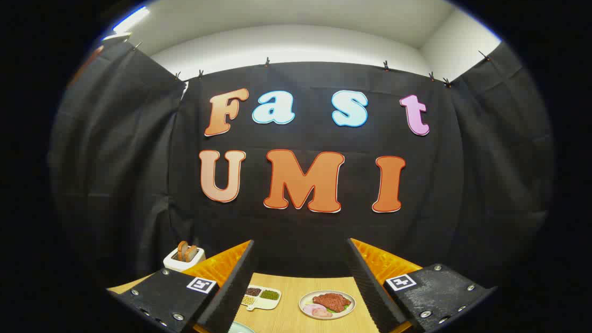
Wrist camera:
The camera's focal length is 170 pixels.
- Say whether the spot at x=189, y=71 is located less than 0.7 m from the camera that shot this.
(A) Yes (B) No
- B
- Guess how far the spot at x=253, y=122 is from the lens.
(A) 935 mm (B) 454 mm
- A
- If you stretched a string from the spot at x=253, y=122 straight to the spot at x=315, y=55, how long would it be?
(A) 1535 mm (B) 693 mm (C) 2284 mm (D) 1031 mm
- B
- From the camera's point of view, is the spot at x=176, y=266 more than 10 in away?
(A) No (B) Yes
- B
